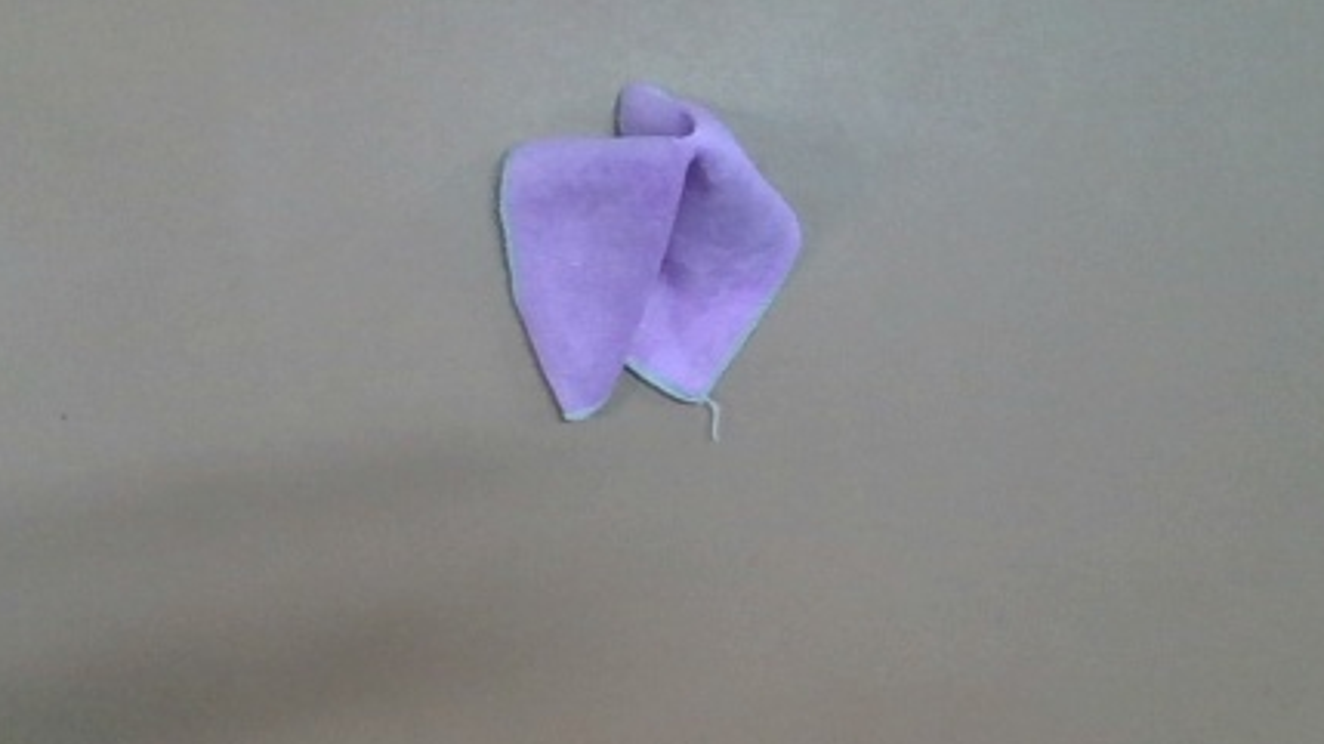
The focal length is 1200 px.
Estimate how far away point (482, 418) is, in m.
0.62
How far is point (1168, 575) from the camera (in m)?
0.63
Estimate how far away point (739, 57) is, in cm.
59.0
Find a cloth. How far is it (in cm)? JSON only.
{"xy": [652, 245], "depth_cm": 58.1}
